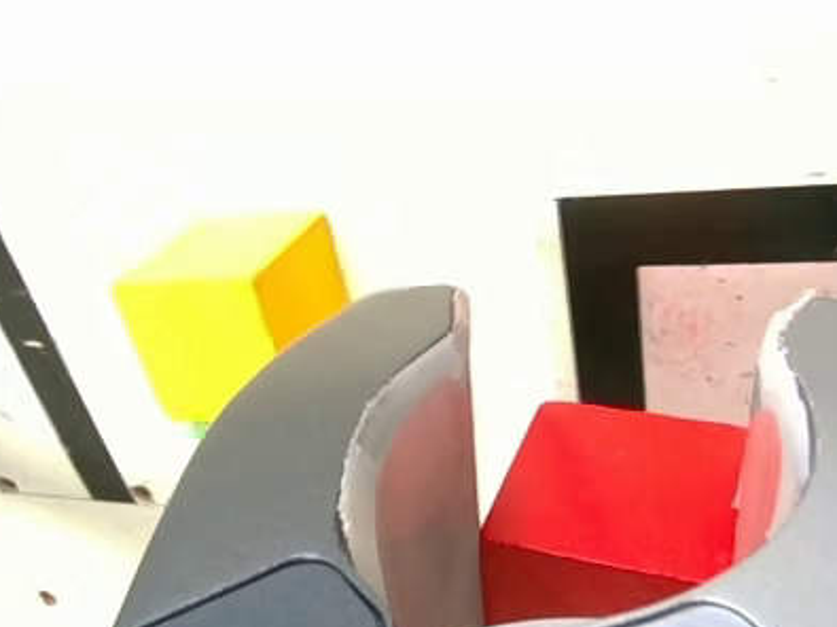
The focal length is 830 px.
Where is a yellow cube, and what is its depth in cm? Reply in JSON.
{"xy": [234, 291], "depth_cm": 18.4}
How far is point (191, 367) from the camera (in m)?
0.20
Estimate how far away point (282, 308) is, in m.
0.19
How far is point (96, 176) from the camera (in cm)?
22.7
